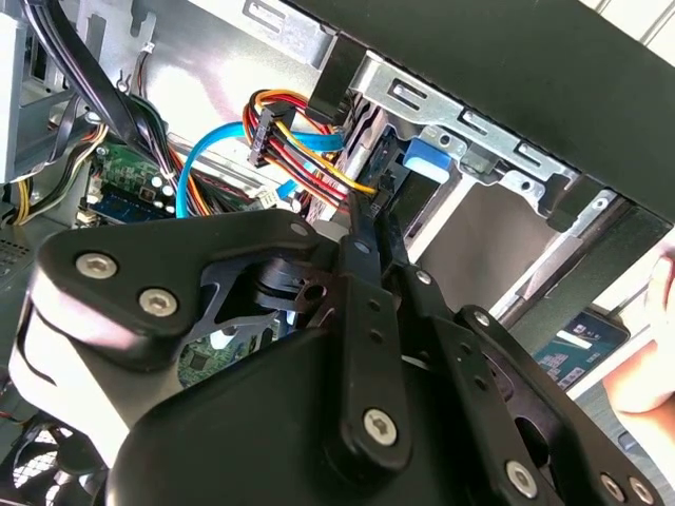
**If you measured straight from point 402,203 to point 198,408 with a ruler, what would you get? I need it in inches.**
5 inches

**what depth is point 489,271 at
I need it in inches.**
9 inches

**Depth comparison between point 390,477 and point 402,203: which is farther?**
Point 402,203

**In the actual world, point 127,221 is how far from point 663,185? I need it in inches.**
12 inches

